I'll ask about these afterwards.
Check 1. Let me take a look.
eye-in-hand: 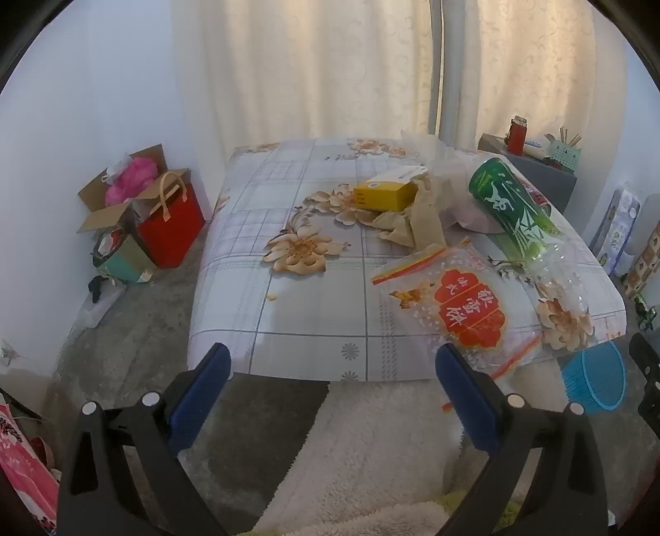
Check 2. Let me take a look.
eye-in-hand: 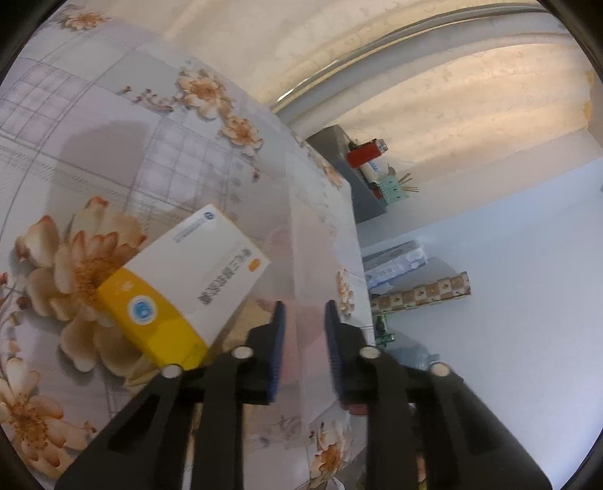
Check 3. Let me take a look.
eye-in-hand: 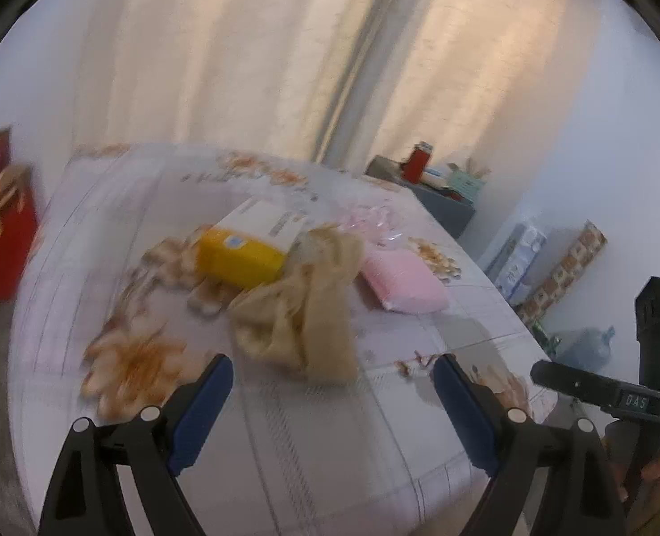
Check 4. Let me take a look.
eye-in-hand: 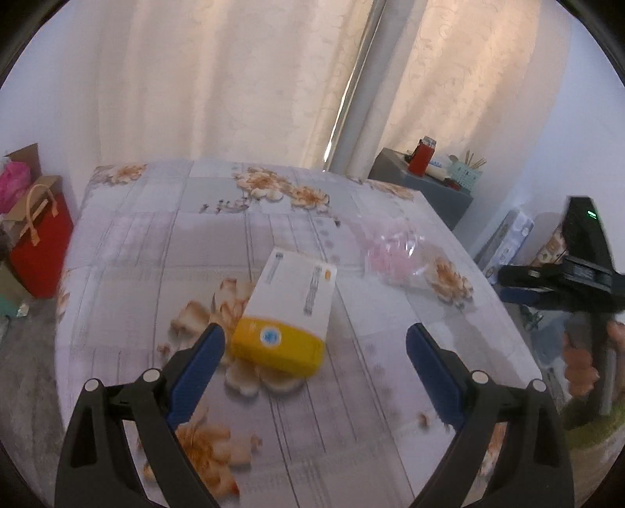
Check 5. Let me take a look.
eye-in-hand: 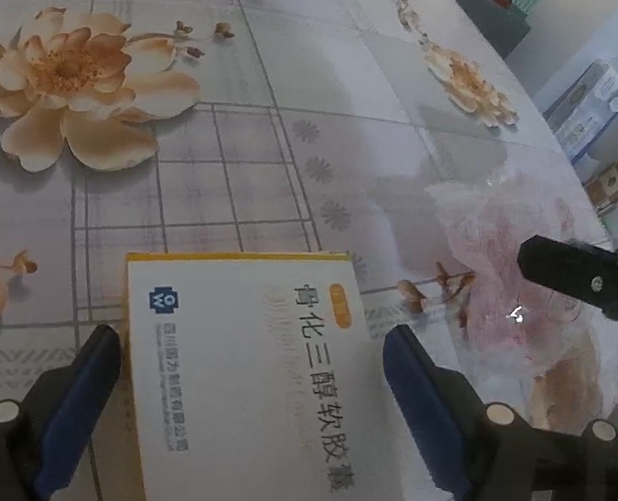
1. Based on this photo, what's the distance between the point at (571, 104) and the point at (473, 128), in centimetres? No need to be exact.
127 cm
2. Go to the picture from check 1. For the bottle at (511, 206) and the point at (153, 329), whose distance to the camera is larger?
the point at (153, 329)
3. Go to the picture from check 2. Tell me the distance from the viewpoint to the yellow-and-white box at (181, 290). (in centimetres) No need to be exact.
13 cm
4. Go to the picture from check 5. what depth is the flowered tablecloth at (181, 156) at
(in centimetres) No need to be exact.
16 cm
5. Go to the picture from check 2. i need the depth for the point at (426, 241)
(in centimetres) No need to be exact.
141 cm
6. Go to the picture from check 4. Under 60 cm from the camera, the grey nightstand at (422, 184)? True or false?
false
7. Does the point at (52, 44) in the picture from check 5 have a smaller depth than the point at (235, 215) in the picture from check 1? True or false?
true
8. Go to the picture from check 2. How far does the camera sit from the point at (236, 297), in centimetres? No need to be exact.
15 cm
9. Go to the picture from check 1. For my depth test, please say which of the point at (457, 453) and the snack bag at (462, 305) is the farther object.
the snack bag at (462, 305)
